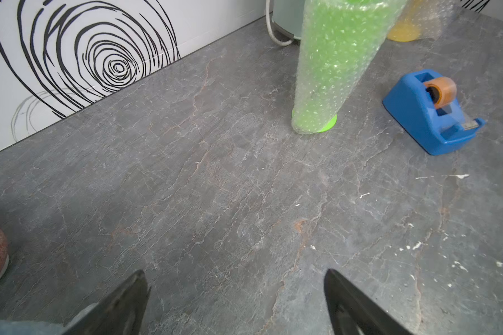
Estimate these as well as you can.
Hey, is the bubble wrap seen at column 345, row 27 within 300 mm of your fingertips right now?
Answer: yes
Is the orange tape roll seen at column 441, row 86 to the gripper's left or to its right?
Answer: right
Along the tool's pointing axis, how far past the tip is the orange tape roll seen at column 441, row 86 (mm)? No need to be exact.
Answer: about 220 mm
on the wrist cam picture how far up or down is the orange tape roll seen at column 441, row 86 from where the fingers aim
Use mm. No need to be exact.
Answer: up by 67 mm
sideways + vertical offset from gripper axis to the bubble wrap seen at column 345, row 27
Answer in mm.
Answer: right by 99 mm, up by 119 mm
